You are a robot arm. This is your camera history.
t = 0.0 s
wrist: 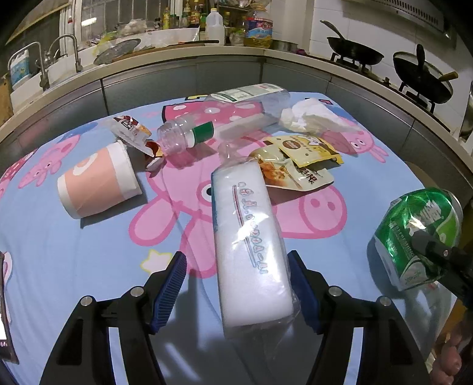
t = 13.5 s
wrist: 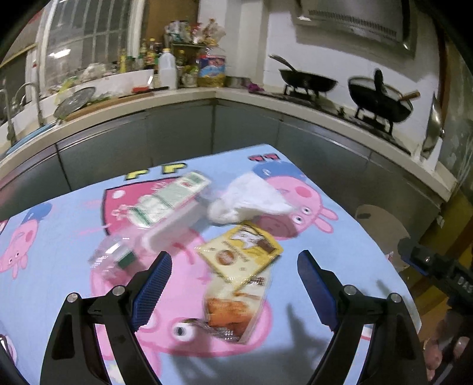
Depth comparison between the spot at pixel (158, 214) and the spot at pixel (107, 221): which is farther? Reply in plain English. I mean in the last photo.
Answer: That's the spot at pixel (107, 221).
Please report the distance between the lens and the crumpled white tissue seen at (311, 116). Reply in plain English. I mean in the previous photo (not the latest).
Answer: Roughly 25.4 cm from the viewpoint.
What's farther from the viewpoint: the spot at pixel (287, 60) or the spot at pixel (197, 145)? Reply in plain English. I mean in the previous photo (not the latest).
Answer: It's the spot at pixel (287, 60).
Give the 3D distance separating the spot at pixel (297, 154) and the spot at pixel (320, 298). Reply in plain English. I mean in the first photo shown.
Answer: I get 17.4 cm.
